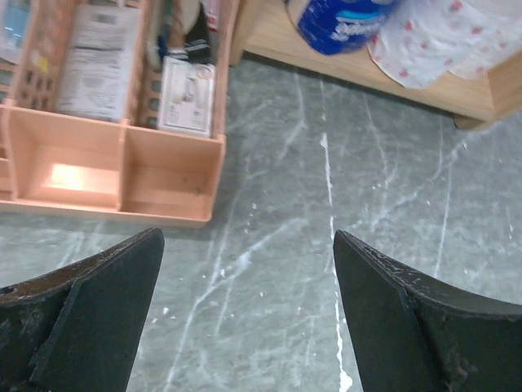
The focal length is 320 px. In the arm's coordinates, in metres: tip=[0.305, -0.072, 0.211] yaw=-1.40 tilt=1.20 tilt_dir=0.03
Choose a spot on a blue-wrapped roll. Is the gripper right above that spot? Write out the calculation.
Blue-wrapped roll: at (342, 21)
Going straight down, the gripper lands at: (200, 272)
Gap right in the picture: about 0.111 m
Gap up in the picture: about 0.243 m
Picture right, in the arm's axes = (cos(yaw), sin(yaw)) = (cos(-1.40), sin(-1.40)) = (0.170, -0.985)
Picture up, in the arm's axes = (-sin(yaw), cos(yaw)) = (0.985, 0.170)
Move = gap right * picture right + gap up * picture up = 0.111 * (0.170, -0.985) + 0.243 * (0.985, 0.170) = (0.258, -0.068) m
New position = tip + move = (0.305, -0.072) + (0.258, -0.068) = (0.563, -0.140) m
Length of the move = sqrt(0.258^2 + (-0.068)^2) = 0.267 m
Lined up (within 0.02 m)? 0.267 >= 0.02, so no
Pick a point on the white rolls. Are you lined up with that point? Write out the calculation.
White rolls: at (432, 42)
Going straight down, the gripper lands at: (200, 272)
Gap right in the picture: about 0.208 m
Gap up in the picture: about 0.232 m
Picture right, in the arm's axes = (cos(yaw), sin(yaw)) = (cos(-1.40), sin(-1.40)) = (0.170, -0.985)
Picture up, in the arm's axes = (-sin(yaw), cos(yaw)) = (0.985, 0.170)
Move = gap right * picture right + gap up * picture up = 0.208 * (0.170, -0.985) + 0.232 * (0.985, 0.170) = (0.264, -0.165) m
New position = tip + move = (0.305, -0.072) + (0.264, -0.165) = (0.569, -0.237) m
Length of the move = sqrt(0.264^2 + (-0.165)^2) = 0.311 m
Lined up (within 0.02 m)? 0.311 >= 0.02, so no
